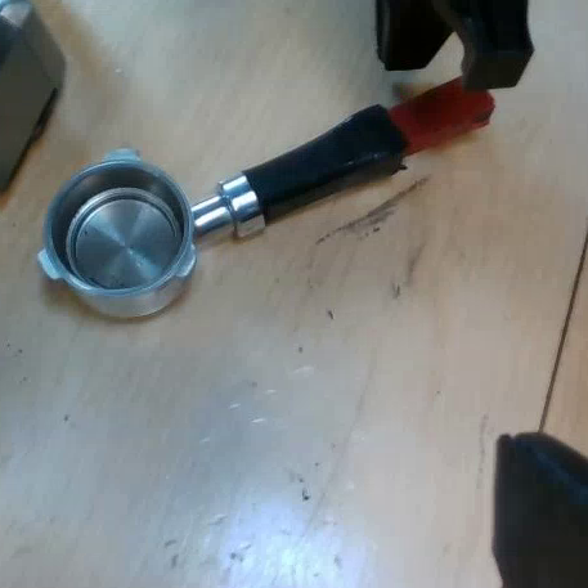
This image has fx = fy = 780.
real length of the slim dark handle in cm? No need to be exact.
About 7 centimetres

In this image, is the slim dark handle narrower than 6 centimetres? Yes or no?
Yes

